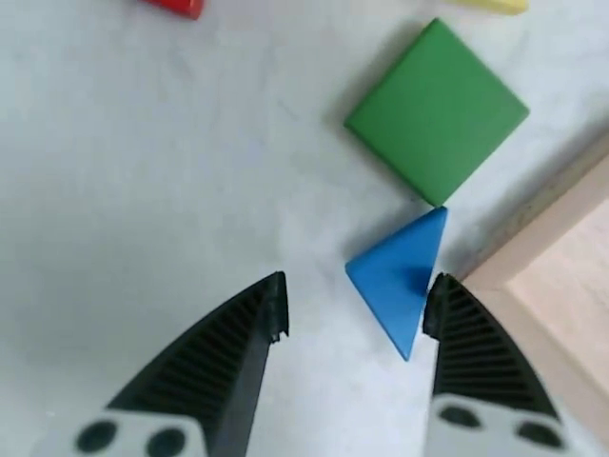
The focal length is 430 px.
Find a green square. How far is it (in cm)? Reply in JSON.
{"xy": [437, 111], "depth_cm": 11.8}
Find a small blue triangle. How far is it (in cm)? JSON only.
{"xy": [400, 281], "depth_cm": 13.0}
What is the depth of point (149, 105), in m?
0.122
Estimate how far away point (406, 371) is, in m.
0.145
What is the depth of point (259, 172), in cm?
12.7
